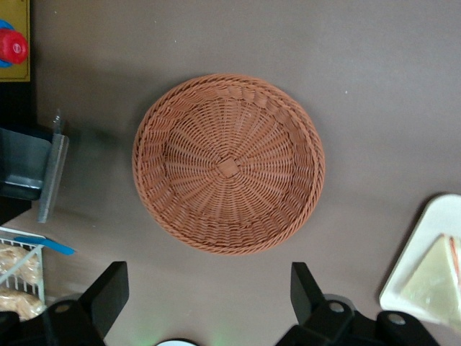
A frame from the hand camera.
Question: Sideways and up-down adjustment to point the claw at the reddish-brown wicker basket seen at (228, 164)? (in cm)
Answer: 0.8 cm to the right, then 2.2 cm up.

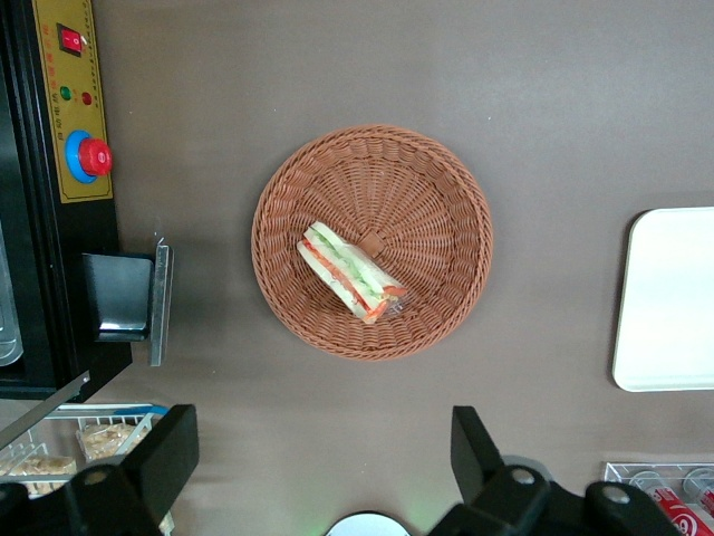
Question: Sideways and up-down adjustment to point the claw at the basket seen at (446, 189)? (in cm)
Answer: 12.2 cm to the right, then 9.3 cm up.

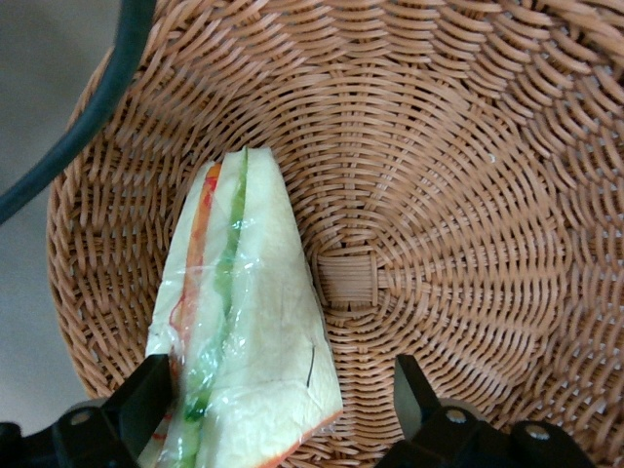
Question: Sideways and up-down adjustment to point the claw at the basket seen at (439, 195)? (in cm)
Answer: 7.5 cm to the right, then 6.9 cm up.

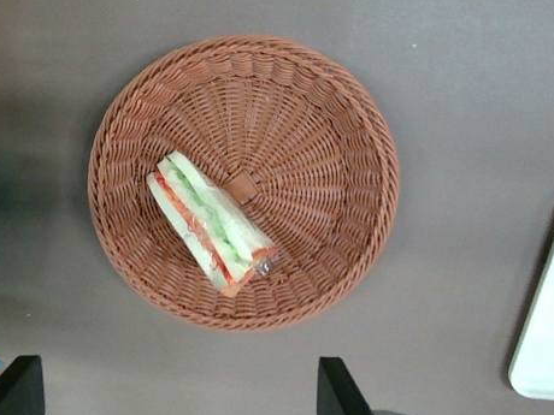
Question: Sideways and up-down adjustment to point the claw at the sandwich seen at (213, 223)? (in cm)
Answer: 0.9 cm to the right, then 0.2 cm up.

